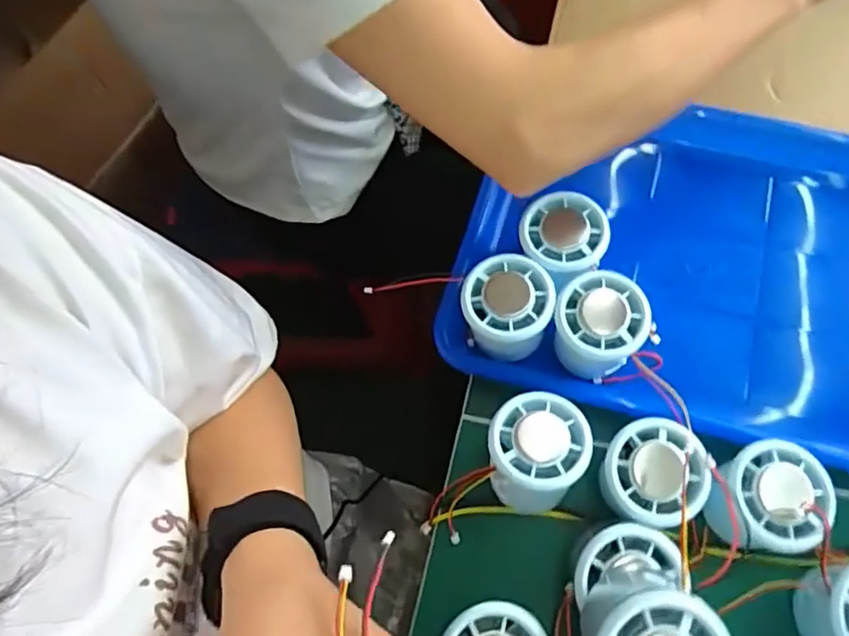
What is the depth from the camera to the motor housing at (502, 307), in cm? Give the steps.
Edge pixels: (507, 253), (507, 361)
True size across the line of sight: about 6.9 cm
Size in pixels = 361 - 253 = 108 px
Focal length: about 590 px
Distance = focal length * true size / size in pixels = 590 * 6.9 / 108 = 37.7 cm
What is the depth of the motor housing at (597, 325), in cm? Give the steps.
Edge pixels: (597, 270), (597, 382)
True size across the line of sight: about 7.1 cm
Size in pixels = 382 - 270 = 112 px
Distance = focal length * true size / size in pixels = 590 * 7.1 / 112 = 37.4 cm
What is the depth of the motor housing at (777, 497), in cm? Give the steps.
Edge pixels: (703, 508), (837, 508)
True size across the line of sight: about 7.9 cm
Size in pixels = 837 - 703 = 134 px
Distance = focal length * true size / size in pixels = 590 * 7.9 / 134 = 34.8 cm
